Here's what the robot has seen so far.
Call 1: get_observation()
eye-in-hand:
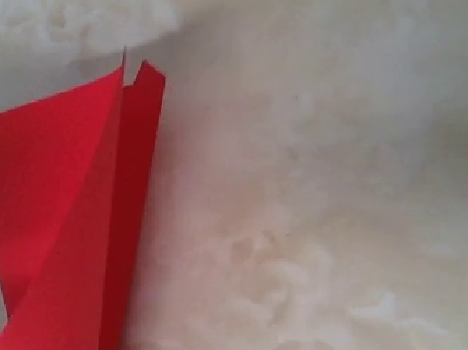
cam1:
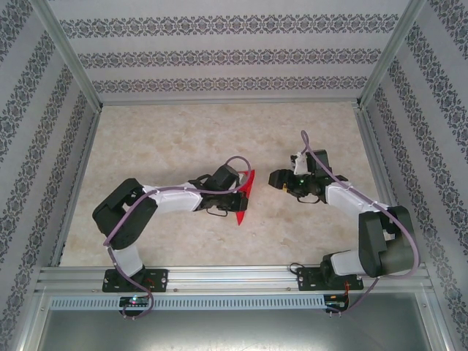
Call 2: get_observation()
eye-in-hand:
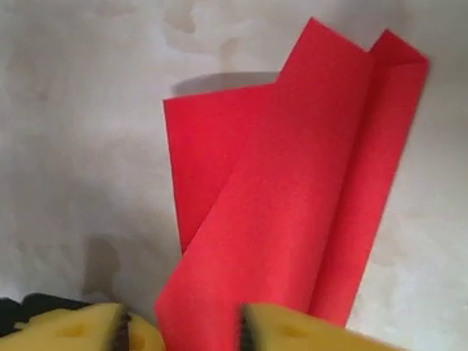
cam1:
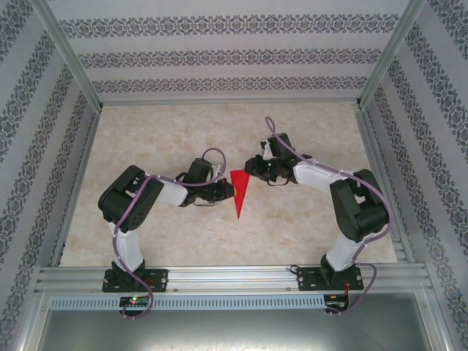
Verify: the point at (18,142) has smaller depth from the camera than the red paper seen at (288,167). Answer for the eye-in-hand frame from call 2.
no
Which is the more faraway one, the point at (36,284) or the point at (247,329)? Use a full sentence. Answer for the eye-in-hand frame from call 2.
Out of the point at (36,284) and the point at (247,329), the one further from the camera is the point at (36,284).
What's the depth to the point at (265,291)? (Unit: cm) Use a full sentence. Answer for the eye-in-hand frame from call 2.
Seen from the camera, the point at (265,291) lies at a depth of 15.1 centimeters.
